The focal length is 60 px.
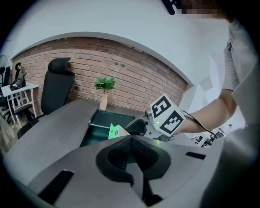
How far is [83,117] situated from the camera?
34.5 cm

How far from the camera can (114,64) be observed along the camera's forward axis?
57.3 cm

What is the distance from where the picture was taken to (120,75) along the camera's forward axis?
2.049 feet

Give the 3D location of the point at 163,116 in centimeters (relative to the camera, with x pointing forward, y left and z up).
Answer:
(12.0, -7.2, -2.8)

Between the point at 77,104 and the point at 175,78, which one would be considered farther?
the point at 175,78

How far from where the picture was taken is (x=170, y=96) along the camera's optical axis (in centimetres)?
81.7

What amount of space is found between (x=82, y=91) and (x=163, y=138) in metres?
0.822

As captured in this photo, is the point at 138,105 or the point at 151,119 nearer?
the point at 151,119

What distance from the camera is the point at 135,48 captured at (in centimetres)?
53.2

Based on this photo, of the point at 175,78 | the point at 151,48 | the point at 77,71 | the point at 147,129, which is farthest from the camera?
the point at 175,78

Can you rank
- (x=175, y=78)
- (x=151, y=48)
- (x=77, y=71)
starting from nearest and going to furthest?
(x=151, y=48) < (x=77, y=71) < (x=175, y=78)

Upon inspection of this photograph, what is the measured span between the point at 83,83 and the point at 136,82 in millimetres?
599

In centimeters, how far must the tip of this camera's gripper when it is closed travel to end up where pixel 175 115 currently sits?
9.3

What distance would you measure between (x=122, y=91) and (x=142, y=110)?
0.369 m

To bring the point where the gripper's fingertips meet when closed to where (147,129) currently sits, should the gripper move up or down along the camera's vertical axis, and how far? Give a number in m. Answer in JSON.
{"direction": "down", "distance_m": 0.024}

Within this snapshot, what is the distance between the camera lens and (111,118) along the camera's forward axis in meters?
0.316

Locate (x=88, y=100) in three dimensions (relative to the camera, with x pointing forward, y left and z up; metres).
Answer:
(0.598, 0.445, 0.030)

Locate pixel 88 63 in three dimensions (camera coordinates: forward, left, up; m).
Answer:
(0.517, 0.448, 0.430)

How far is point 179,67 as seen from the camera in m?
0.545

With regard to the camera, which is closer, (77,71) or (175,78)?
(77,71)

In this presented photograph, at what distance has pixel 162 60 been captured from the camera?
1.877ft

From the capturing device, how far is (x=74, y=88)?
1.866 ft

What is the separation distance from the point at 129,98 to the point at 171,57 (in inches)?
27.22

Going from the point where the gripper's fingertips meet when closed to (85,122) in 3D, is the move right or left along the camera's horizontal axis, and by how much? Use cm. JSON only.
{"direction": "left", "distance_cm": 27.2}

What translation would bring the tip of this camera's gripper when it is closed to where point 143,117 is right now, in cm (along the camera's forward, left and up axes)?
(11.3, -4.3, 0.3)

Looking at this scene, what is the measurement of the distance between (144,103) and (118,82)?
420 mm

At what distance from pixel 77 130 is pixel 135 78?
0.679m
